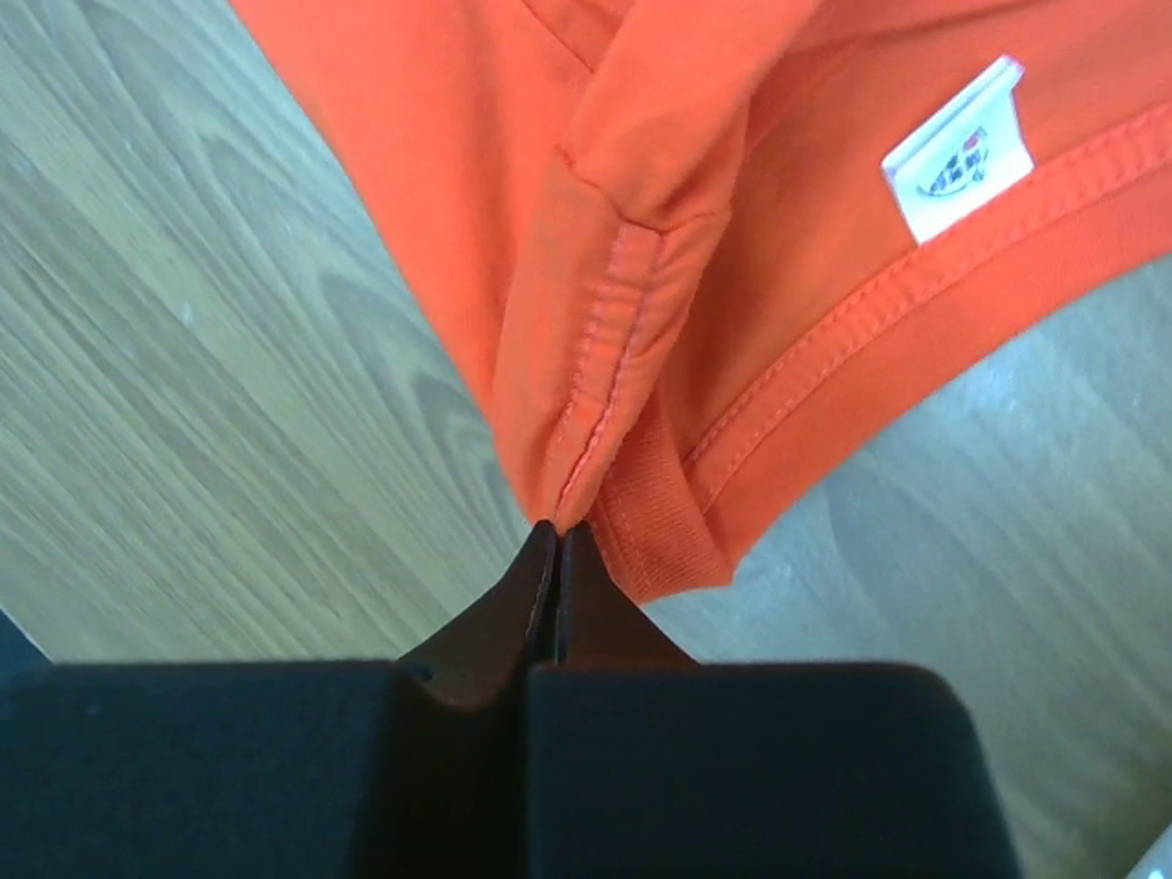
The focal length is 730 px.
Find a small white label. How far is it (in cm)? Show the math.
Location: (956, 149)
Edge pixels: (935, 115), (1001, 191)
Apparent size = √((1001 - 935)² + (191 - 115)²) = 101 px
Actual size ≈ 2.1 cm
Distance from the camera = focal length · actual size / apparent size = 730 · 2.1 / 101 = 15.2 cm
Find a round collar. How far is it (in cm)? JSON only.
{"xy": [878, 312], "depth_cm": 15.6}
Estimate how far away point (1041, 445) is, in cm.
16.4
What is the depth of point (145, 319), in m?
0.203
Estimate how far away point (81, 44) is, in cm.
18.2
